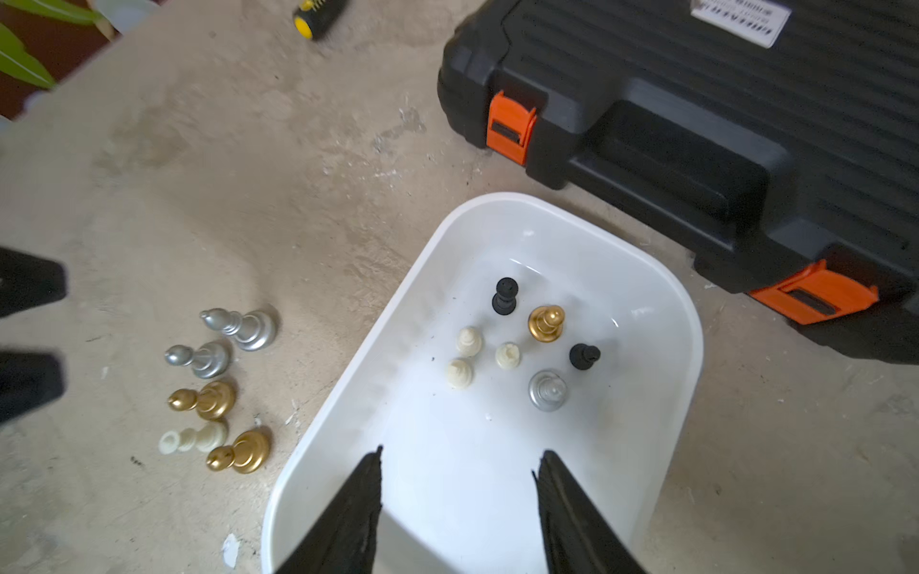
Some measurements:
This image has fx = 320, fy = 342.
How far is the white storage box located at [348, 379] displaced sideways from the gripper fingers in cm?
=> Probably 6.1 cm to the left.
In the direction the fingers point, how far is the white storage box ahead of the jaws in cm?
=> Roughly 7.4 cm ahead of the tips.
